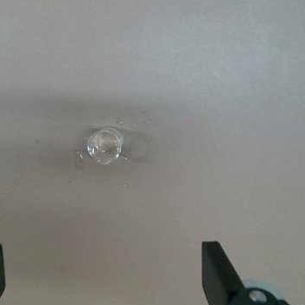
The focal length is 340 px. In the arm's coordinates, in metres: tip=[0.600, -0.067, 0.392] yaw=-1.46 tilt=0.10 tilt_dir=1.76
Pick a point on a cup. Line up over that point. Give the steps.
Cup: pixel (105, 145)
Spot straight below the gripper: (142, 130)
Gap right in the image ≈ -0.061 m
Gap up in the image ≈ -0.024 m
Image right, in the arm's axes = (cos(yaw), sin(yaw)) = (cos(-1.46), sin(-1.46)) = (0.111, -0.994)
Image up, in the arm's axes = (-sin(yaw), cos(yaw)) = (0.994, 0.111)
Move = gap right × image right + gap up × image up = -0.061 × (0.111, -0.994) + (-0.024) × (0.994, 0.111) = (-0.031, 0.058) m
Target = tip + move = (0.600, -0.067) + (-0.031, 0.058) = (0.569, -0.009) m
Length of the move = √((-0.031)² + 0.058²) = 0.066 m
Lined up before moving (within 0.02 m)? 0.066 ≥ 0.02, so no
